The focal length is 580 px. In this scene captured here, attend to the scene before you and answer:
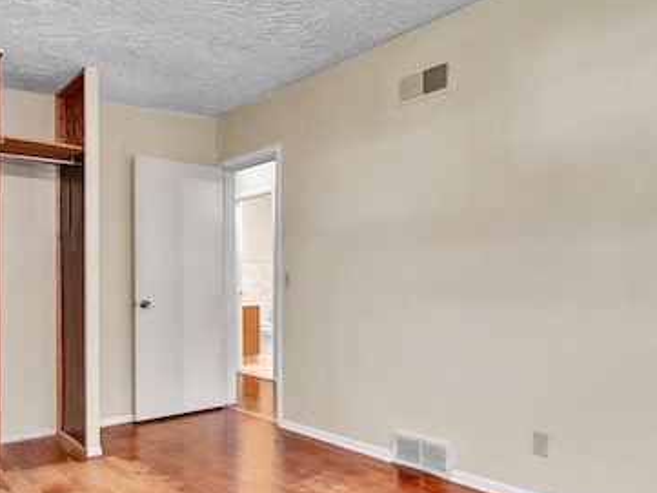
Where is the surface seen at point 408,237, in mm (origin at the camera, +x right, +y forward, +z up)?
(499, 3649, 50)

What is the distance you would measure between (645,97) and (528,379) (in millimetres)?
1427

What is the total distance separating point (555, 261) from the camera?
2.90 metres

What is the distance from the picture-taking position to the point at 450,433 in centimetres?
332

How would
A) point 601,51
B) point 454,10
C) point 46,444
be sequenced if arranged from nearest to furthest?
point 601,51 < point 454,10 < point 46,444

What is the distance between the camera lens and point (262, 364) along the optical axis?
766 cm

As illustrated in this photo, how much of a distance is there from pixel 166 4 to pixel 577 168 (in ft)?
7.51

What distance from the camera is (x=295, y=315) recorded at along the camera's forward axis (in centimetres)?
449

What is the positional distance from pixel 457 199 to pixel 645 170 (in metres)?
0.99

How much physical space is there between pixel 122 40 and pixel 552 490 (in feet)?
11.5

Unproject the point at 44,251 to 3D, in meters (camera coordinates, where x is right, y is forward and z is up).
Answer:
(-2.21, 4.45, -0.05)

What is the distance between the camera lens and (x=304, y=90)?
14.7ft

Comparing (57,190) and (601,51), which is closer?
(601,51)

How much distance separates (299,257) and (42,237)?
6.57ft

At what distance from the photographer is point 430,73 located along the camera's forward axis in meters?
3.55

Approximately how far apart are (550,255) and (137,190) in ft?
10.8

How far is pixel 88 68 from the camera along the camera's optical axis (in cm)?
400

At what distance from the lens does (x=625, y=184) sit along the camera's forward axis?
268 cm

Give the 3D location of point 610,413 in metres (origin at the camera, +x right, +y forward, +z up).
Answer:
(1.31, 2.66, -0.78)

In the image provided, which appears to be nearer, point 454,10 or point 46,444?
point 454,10

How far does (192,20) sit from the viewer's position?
133 inches

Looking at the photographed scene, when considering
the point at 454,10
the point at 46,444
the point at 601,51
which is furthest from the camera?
the point at 46,444

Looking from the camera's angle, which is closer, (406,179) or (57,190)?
(406,179)
